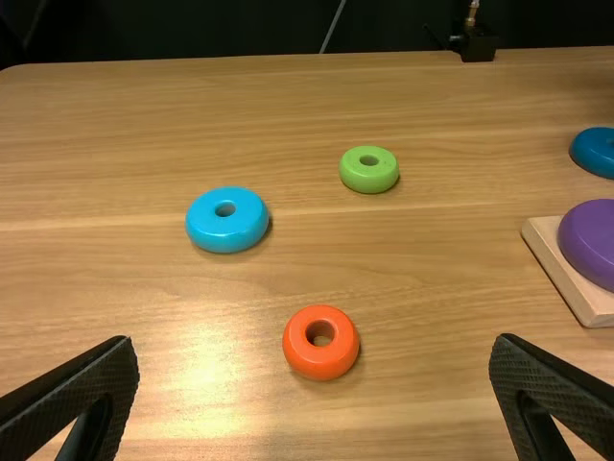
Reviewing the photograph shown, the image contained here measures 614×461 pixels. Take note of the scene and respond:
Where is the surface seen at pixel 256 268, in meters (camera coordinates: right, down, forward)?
(-0.038, 0.028, 0.269)

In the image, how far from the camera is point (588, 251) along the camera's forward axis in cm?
23.1

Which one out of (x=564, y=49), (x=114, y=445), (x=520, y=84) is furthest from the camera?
(x=564, y=49)

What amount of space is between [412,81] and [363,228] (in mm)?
289

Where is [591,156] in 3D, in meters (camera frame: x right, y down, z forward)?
(0.257, -0.066, 0.339)

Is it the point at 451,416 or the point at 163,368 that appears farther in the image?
the point at 163,368

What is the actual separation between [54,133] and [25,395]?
1.435 feet

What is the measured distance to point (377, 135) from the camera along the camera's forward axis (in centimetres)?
39.5

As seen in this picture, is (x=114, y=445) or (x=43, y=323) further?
(x=43, y=323)

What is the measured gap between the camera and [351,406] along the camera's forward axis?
20.0cm

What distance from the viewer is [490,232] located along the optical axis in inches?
11.51

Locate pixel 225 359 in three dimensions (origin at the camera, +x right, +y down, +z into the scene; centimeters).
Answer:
(-5.0, 7.7, 22.0)

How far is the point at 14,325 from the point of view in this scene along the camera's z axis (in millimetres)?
238

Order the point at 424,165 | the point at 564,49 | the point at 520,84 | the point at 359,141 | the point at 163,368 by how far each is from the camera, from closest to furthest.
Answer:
the point at 163,368, the point at 424,165, the point at 359,141, the point at 520,84, the point at 564,49

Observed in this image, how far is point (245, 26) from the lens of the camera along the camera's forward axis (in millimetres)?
581

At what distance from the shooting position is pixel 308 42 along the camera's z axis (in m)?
0.60

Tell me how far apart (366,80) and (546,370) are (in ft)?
1.59

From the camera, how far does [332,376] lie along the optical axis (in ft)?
0.66

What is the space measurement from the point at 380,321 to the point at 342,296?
0.097ft

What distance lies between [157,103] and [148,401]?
366mm

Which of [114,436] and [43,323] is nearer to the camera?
[114,436]

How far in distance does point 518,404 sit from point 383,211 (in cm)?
24.6

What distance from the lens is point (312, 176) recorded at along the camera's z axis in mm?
346
